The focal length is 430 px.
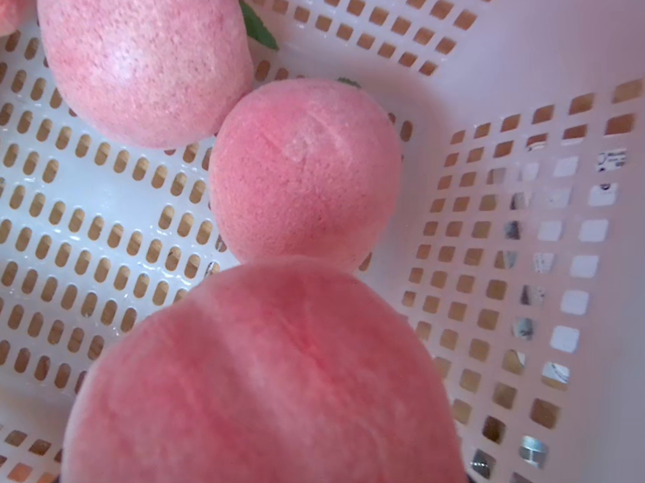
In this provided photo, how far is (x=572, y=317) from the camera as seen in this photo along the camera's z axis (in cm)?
13.4

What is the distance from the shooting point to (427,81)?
211mm

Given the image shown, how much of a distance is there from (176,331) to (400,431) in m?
0.042

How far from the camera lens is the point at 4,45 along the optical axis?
18.3cm

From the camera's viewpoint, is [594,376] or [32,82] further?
[32,82]

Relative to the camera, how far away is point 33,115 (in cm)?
18.5

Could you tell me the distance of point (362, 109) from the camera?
148 millimetres

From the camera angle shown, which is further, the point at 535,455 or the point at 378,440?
the point at 535,455

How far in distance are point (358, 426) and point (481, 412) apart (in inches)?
3.70

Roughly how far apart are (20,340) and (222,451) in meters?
0.168

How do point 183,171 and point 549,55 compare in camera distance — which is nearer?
point 549,55

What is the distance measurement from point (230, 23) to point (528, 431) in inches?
5.91

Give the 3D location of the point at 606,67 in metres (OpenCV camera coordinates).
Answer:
(0.089, -0.052, 0.151)

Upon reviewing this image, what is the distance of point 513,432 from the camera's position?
13.6 cm

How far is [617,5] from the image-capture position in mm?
148

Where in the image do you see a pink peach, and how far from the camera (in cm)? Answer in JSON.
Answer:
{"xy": [259, 436], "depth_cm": 6.7}

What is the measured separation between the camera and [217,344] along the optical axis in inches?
2.92

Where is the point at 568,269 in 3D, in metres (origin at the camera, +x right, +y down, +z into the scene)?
(0.072, 0.008, 0.141)
